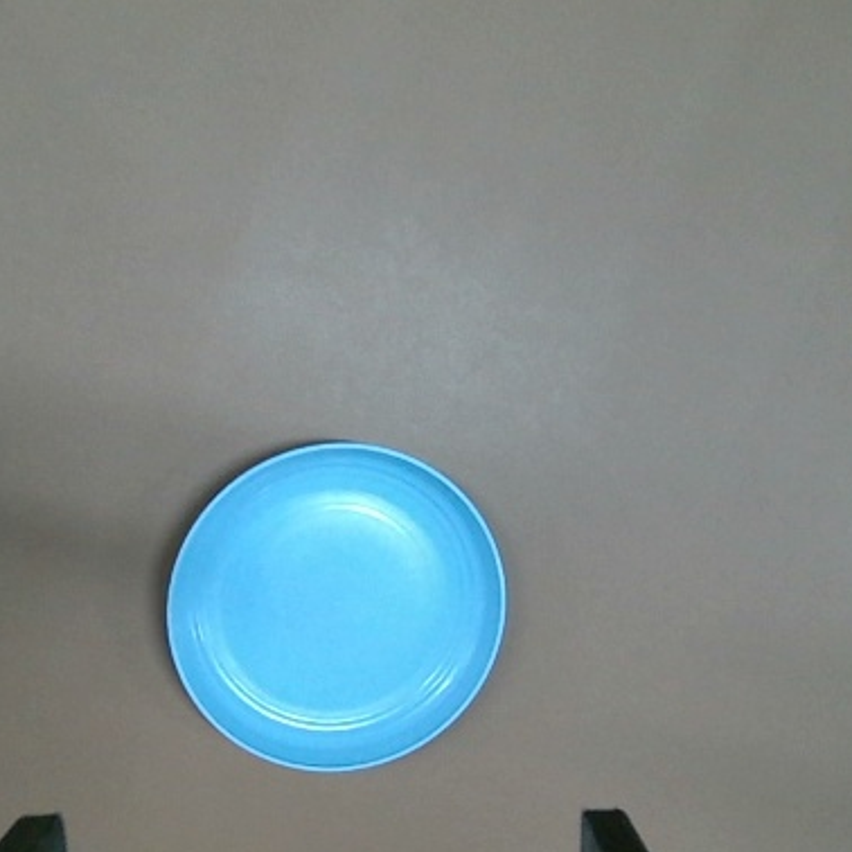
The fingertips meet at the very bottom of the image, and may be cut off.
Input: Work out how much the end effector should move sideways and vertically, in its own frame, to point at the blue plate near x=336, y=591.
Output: 13 millimeters to the left and 32 millimeters down.
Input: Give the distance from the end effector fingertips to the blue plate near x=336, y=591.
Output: 357 millimeters.
